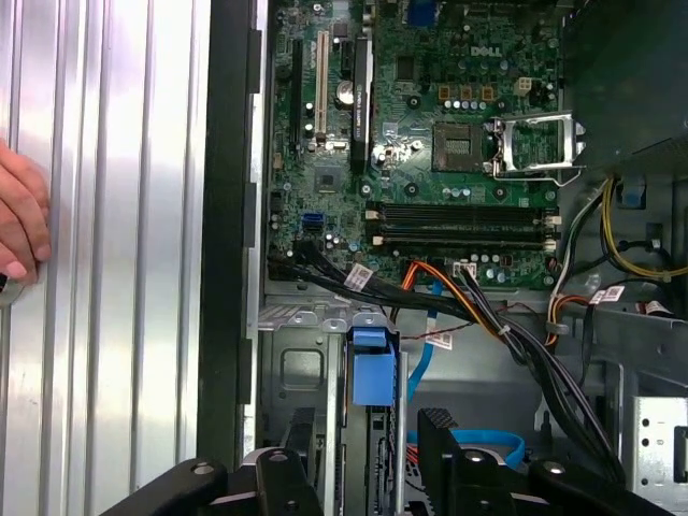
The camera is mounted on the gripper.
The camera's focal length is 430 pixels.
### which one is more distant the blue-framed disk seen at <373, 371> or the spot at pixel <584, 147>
The spot at pixel <584, 147> is more distant.

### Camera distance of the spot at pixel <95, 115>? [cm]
I'd say 38.2 cm.

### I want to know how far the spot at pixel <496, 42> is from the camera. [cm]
36.5 cm or so.

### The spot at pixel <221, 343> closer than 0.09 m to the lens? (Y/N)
N

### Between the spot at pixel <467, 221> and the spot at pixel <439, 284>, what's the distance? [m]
roughly 0.067 m

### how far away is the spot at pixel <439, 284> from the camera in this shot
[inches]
Estimated at 12.7 in.

